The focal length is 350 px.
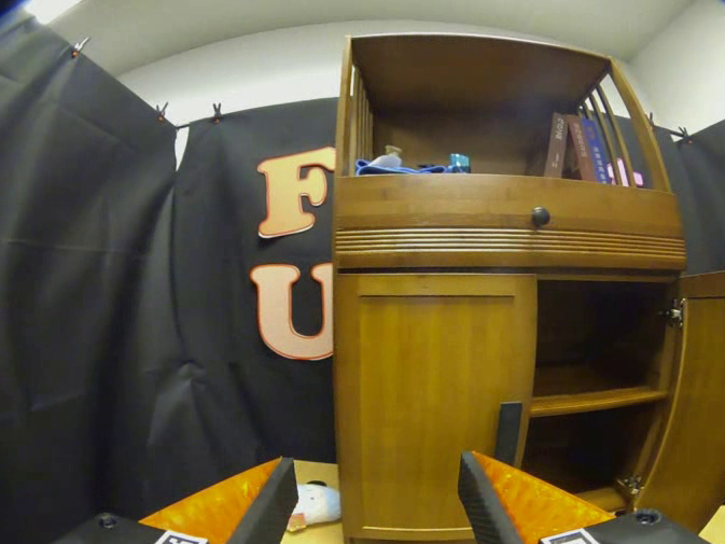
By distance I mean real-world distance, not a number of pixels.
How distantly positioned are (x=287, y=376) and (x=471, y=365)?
73.0 centimetres

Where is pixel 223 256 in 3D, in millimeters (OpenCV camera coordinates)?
(-465, -64, 1087)

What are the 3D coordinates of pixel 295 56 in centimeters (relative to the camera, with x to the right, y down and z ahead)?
(-30.8, -110.4, 124.3)

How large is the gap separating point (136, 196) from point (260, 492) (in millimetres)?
1105

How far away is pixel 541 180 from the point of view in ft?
1.42

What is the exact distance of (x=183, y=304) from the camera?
102.5 centimetres

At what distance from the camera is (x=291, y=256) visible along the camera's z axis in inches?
40.82

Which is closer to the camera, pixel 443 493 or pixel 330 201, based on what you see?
pixel 443 493

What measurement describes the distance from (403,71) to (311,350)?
2.947 feet

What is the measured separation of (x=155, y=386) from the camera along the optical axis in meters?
0.85

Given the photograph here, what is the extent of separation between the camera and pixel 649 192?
1.343ft

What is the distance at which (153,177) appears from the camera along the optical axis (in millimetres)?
983

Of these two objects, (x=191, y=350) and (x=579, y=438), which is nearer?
(x=579, y=438)

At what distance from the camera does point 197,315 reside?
1.03 meters

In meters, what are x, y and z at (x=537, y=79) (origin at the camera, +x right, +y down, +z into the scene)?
(0.426, -0.569, 0.662)

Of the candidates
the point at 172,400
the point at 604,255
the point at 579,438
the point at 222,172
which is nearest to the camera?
the point at 604,255

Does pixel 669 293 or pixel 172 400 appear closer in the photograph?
pixel 669 293

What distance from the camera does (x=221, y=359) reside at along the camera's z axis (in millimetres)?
1037

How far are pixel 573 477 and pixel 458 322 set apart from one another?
558mm

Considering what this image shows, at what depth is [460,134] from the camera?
0.86m

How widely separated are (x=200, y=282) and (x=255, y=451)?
0.69 m

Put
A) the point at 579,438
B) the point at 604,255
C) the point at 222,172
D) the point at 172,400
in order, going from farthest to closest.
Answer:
the point at 222,172, the point at 172,400, the point at 579,438, the point at 604,255

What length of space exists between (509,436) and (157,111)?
1.47 metres
